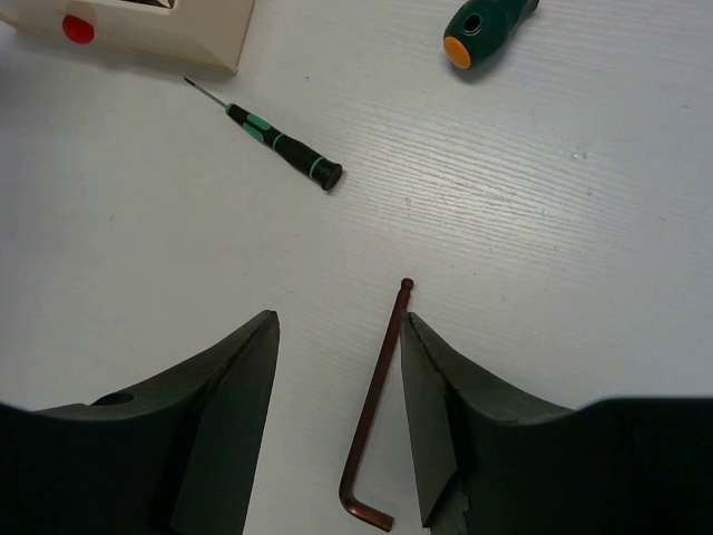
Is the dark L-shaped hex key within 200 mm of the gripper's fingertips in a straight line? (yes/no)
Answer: Yes.
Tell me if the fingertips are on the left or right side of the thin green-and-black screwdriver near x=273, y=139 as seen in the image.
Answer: Right.
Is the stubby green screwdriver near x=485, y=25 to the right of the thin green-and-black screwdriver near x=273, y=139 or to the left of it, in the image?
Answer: Right.
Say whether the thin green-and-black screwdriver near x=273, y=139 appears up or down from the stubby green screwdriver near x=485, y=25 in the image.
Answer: Down.
